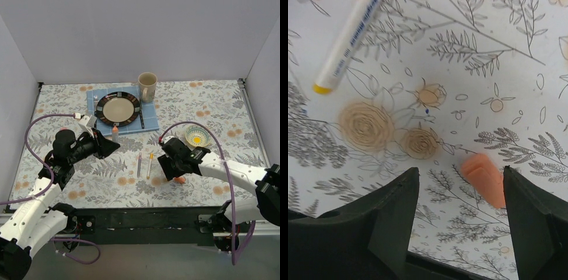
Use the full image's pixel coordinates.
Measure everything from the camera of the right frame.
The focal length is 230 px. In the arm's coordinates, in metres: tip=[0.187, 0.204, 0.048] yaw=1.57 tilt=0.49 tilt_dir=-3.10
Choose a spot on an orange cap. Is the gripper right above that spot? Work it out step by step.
Orange cap: pixel (483, 178)
Where the gripper would land: (462, 151)
Offset right in the image: about 0.016 m
Offset up in the image: about -0.017 m
Image right, in the arm's axes = (cos(yaw), sin(yaw)) = (cos(1.57), sin(1.57)) = (0.001, 1.000)
Image up, in the arm's axes = (-sin(yaw), cos(yaw)) = (-1.000, 0.001)
Move = offset right * image right + offset up * image up = 0.016 * (0.001, 1.000) + (-0.017) * (-1.000, 0.001) = (0.017, 0.016) m
Target = tip + move = (0.187, 0.204) + (0.017, 0.016) = (0.204, 0.220) m
Length of the move = sqrt(0.017^2 + 0.016^2) = 0.023 m
Lined up (within 0.02 m)? 0.023 >= 0.02, so no
